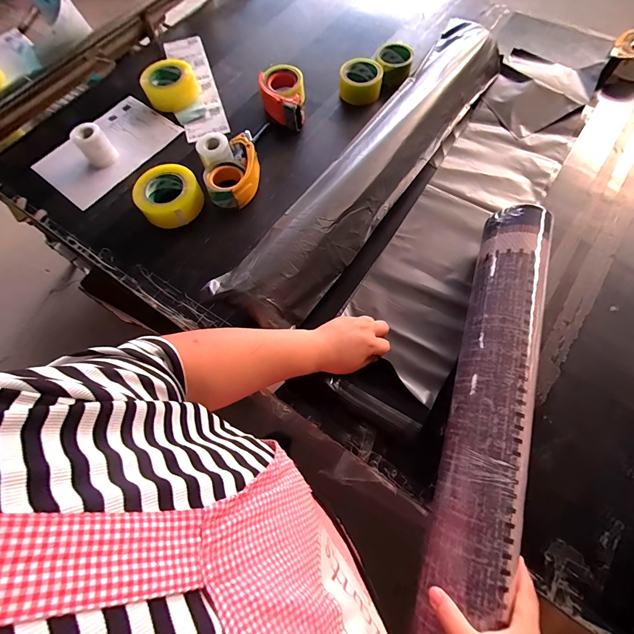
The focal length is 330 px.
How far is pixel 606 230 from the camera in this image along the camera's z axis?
613mm

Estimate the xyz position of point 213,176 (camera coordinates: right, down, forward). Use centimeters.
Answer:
(-21.1, -28.6, 66.7)

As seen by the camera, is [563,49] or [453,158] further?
[563,49]

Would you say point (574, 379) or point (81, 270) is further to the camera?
point (81, 270)

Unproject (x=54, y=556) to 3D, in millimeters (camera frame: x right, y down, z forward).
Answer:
(-117, 107, 146)

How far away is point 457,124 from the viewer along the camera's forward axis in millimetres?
715

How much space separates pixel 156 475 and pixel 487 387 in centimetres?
39.2

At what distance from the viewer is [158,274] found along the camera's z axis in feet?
2.062

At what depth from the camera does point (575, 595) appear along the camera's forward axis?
16.60 inches

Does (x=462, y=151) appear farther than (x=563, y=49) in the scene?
No

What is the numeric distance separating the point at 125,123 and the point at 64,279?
109.0 centimetres

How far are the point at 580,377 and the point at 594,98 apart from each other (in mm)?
687

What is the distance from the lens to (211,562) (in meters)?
0.191

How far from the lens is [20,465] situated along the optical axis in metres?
0.164

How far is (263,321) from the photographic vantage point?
1.656 ft

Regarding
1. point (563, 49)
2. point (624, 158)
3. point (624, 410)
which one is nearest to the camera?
point (624, 410)

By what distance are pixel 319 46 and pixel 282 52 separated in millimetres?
103

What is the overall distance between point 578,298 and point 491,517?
0.413 m

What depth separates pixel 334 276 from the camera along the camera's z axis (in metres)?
0.576

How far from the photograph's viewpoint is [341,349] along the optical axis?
0.459 metres

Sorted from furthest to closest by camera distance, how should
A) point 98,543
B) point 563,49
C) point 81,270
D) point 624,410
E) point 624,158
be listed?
point 81,270 > point 563,49 > point 624,158 > point 624,410 > point 98,543

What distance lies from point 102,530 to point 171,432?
0.343ft

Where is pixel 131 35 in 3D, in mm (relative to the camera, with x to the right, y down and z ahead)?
(-533, -807, 937)
